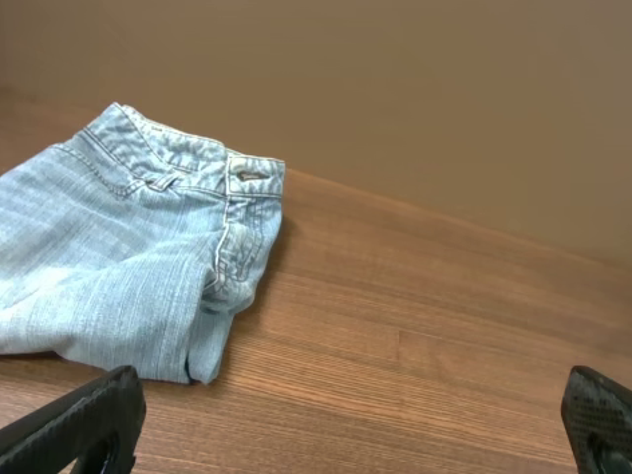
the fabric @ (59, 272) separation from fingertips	28.1 centimeters.
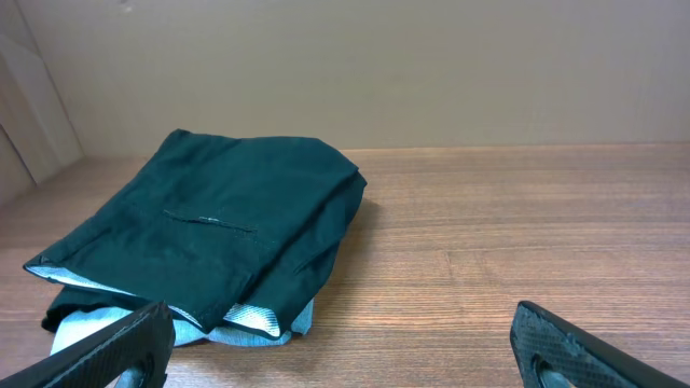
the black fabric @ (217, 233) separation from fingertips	24.3 centimeters.
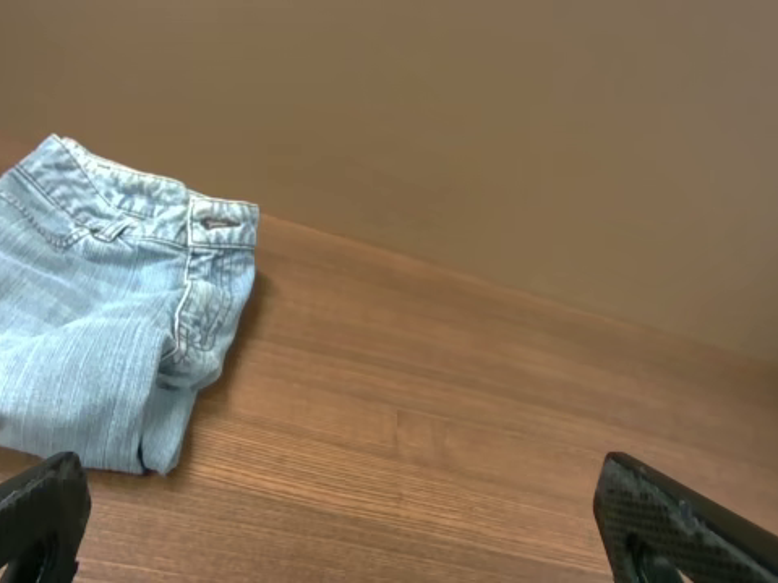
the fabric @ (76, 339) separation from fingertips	22.2 centimeters.
